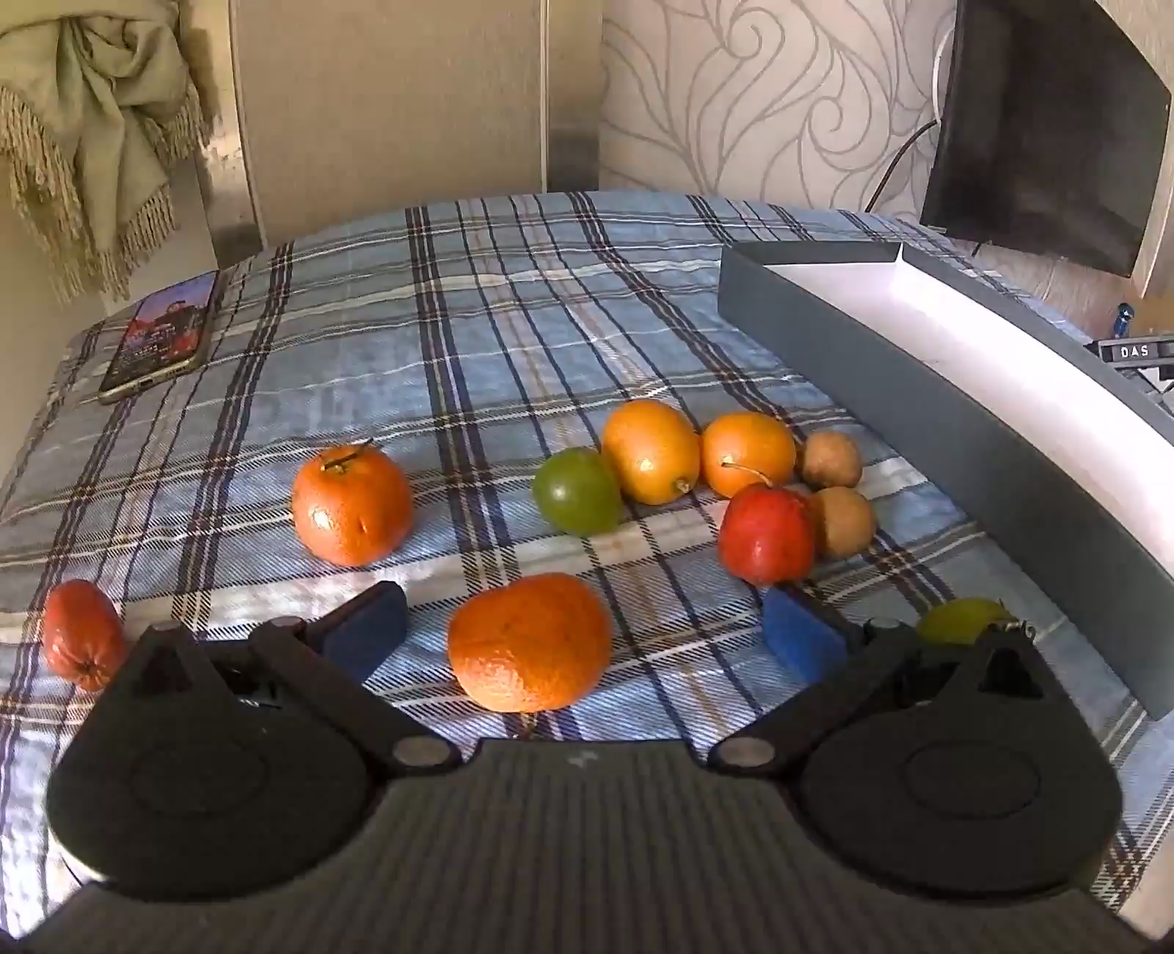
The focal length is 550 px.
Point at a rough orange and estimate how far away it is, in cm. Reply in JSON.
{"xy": [527, 643], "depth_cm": 11.5}
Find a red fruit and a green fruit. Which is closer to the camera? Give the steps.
Red fruit: pixel (768, 534), depth ≈ 14.6 cm
Green fruit: pixel (577, 488), depth ≈ 16.8 cm
Compare the depths: 14.6 < 16.8
Closer to the camera: red fruit
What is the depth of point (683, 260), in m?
0.367
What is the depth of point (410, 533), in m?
0.175
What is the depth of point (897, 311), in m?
0.315
